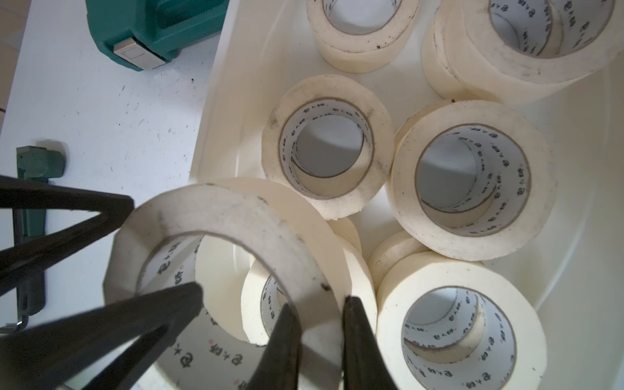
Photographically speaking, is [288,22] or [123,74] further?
[123,74]

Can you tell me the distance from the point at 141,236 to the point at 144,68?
303mm

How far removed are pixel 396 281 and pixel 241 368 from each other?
0.415 ft

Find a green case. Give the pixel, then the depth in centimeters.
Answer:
(146,30), 24.9 centimeters

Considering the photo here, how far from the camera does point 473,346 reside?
19.3cm

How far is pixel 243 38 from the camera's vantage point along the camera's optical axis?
195mm

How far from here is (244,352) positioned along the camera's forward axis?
125mm

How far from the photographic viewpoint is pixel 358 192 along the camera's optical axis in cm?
18.3

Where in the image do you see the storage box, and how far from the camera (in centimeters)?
[215,111], 18.8 centimeters

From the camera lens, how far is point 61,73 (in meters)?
0.315

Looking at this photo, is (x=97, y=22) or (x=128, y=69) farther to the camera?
(x=128, y=69)

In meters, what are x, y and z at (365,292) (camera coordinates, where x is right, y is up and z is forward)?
(0.041, -0.076, 0.177)

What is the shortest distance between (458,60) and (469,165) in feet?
0.320

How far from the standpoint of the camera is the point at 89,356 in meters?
0.061

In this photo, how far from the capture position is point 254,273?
0.628ft

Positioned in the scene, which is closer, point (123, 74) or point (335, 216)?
point (335, 216)

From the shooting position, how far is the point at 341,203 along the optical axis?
7.24 inches

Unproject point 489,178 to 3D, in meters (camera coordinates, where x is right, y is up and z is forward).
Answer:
(0.165, 0.011, 0.205)

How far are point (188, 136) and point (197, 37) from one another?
11.2 centimetres
